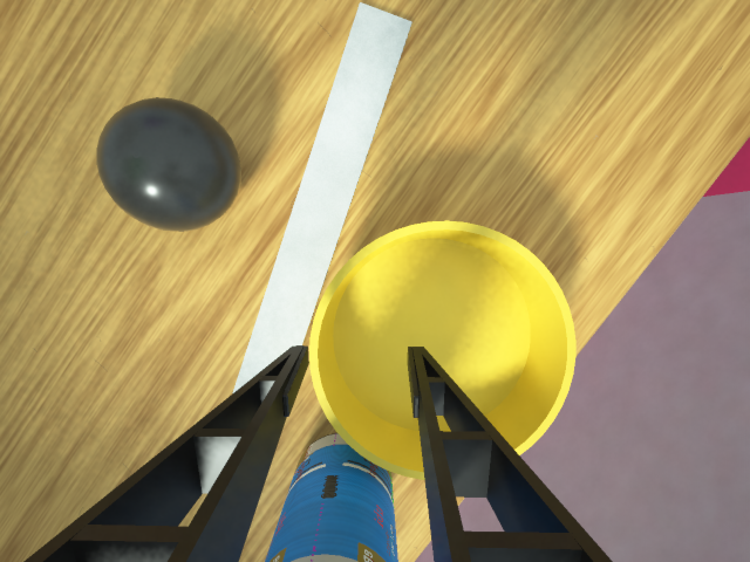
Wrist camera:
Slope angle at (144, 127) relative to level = 23°
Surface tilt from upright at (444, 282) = 90°
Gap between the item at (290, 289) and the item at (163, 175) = 2.8 cm
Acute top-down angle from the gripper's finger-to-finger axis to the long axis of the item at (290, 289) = 71°
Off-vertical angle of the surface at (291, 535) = 0°
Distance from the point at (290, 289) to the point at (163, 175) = 8.1 cm
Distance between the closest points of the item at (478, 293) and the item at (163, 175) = 5.8 cm
